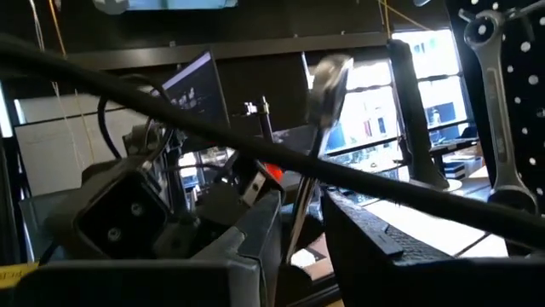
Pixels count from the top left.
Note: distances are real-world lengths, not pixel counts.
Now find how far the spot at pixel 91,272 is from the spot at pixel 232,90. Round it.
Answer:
3.3 m
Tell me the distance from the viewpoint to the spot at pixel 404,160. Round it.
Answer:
2.3 m
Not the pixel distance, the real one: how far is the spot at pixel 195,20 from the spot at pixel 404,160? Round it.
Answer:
2.7 m
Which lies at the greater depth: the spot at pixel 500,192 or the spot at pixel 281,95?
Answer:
the spot at pixel 281,95
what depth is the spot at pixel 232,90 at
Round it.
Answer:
3.2 m
